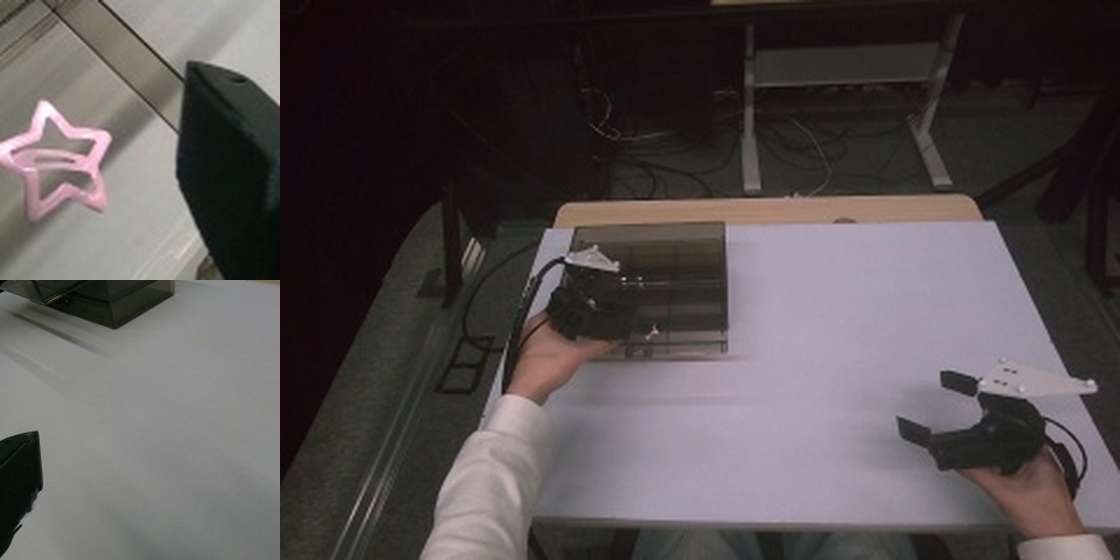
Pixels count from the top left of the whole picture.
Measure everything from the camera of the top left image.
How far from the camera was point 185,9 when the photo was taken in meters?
0.248

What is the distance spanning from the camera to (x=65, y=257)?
0.198 metres

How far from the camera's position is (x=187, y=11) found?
0.248 meters

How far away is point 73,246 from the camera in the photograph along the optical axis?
20.1 centimetres

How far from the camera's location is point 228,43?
0.816ft

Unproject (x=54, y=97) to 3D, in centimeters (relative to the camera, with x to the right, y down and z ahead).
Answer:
(-3.2, -1.6, 21.6)

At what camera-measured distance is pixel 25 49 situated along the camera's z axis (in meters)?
0.217

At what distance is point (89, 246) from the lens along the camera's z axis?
202 mm

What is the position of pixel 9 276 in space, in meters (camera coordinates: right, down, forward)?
(-0.043, 0.044, 0.190)

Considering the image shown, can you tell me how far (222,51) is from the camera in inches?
9.71

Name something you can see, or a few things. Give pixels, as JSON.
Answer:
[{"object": "pink star-shaped clip", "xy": [49, 174]}]
